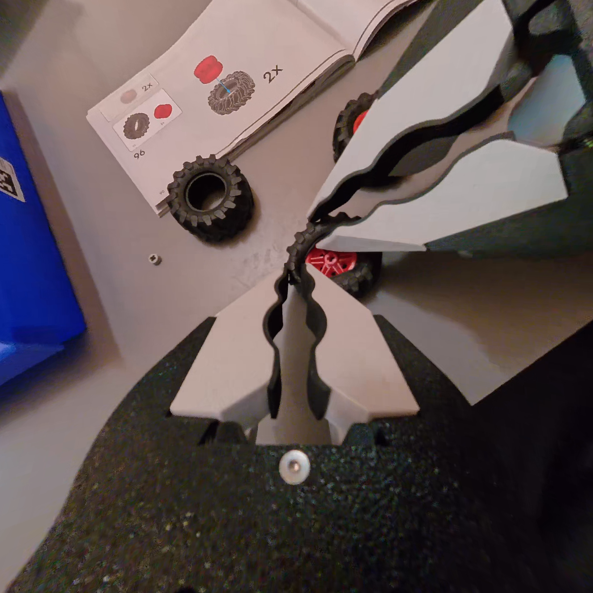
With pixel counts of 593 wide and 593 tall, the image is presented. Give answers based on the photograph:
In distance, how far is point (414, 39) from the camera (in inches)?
3.56

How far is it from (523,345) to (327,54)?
242 mm

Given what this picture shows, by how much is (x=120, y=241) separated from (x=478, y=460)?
0.237 metres

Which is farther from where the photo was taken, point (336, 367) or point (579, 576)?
point (579, 576)

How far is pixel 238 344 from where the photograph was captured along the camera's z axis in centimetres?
8.4

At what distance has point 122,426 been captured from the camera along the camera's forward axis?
2.39 inches

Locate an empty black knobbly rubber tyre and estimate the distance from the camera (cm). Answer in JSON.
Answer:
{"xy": [210, 197], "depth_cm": 19.0}

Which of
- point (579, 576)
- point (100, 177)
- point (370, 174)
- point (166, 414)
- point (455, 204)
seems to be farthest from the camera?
point (100, 177)

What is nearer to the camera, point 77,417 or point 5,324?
point 5,324

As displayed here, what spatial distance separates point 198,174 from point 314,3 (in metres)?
0.176

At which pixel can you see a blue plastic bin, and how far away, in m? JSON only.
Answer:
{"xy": [29, 256], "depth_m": 0.167}

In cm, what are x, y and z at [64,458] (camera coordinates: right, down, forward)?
(-15.6, 10.8, 16.7)

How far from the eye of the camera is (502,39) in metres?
0.075

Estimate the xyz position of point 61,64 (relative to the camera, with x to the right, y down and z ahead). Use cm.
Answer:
(-22.2, -21.9, 23.4)

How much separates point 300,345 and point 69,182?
236mm

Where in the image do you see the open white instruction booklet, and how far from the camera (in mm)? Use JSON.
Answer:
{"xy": [224, 80], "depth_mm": 204}

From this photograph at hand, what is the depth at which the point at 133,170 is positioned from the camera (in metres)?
0.201

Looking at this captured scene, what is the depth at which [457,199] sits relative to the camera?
0.293 feet

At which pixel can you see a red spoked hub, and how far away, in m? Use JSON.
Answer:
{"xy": [334, 263], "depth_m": 0.147}

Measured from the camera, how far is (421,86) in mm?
91

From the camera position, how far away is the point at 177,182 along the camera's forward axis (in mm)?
167
